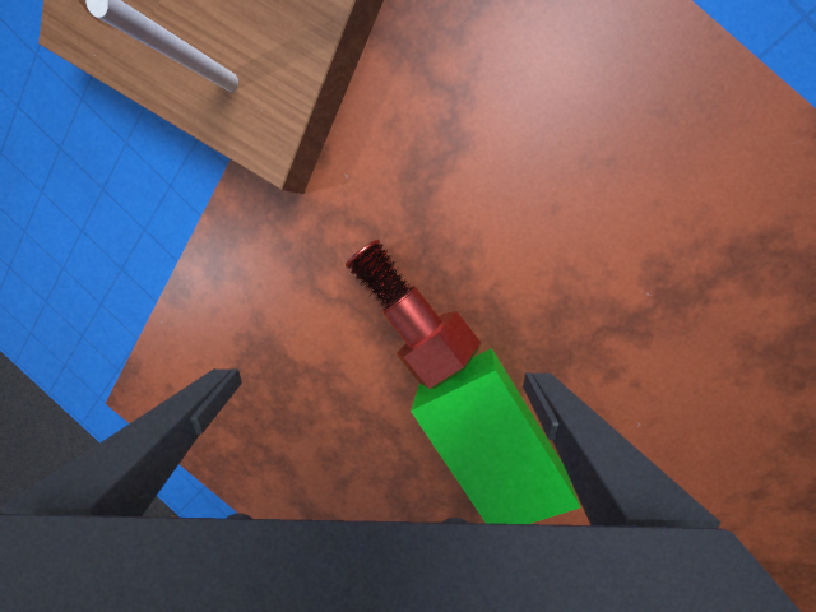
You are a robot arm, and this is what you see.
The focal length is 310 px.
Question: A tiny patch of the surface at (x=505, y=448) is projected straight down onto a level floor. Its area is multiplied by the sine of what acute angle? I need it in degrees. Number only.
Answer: 90

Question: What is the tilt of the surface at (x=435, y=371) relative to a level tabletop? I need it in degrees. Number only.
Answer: 0

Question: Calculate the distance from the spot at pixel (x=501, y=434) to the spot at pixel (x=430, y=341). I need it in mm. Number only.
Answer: 54

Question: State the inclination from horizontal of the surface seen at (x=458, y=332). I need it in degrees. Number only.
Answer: 60

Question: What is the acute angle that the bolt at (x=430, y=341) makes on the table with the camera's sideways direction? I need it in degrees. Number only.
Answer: 51

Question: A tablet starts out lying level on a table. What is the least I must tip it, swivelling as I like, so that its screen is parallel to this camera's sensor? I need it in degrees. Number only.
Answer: 18

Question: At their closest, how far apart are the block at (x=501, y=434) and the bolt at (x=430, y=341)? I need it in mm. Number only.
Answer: 5

